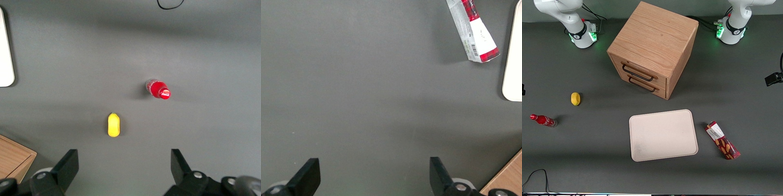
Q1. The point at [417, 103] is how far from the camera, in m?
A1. 0.545

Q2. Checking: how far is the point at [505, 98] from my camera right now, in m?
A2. 0.524

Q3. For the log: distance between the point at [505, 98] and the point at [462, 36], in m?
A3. 0.215

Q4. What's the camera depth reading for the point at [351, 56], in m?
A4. 0.526

